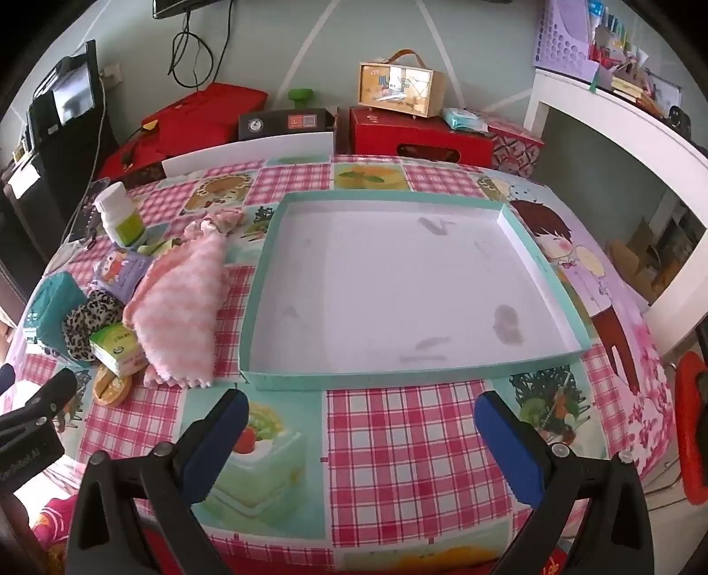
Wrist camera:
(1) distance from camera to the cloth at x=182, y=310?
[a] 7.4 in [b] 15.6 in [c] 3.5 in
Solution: [a]
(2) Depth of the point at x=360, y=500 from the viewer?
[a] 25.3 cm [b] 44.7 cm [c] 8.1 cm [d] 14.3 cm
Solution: [d]
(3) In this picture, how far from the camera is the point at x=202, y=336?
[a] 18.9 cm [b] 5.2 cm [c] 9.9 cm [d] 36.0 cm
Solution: [a]
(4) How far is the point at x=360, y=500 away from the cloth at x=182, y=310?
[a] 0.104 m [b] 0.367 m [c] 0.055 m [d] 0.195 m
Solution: [d]
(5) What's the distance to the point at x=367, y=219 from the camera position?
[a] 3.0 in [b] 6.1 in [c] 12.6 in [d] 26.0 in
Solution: [c]
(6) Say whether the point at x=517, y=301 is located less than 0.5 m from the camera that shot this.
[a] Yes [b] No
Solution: [a]
